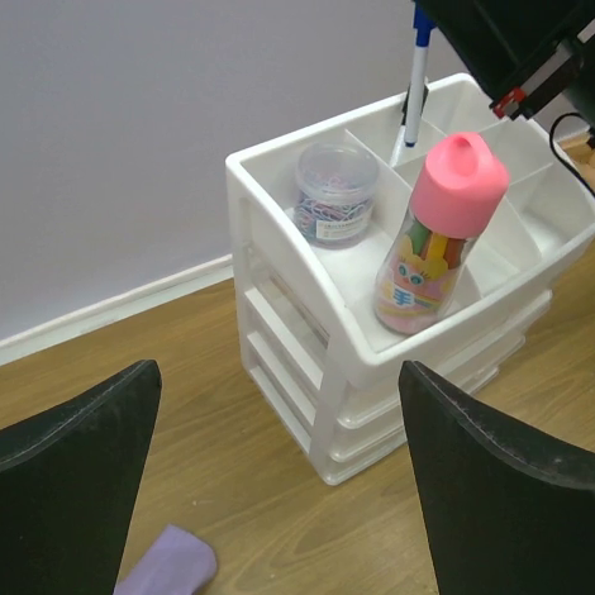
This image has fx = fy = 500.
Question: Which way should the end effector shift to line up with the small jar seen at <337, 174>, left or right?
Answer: right

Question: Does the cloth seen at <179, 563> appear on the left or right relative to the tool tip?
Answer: left

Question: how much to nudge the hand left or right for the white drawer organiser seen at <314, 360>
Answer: right 0.018 m

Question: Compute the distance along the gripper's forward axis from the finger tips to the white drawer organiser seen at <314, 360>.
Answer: 0.132 m

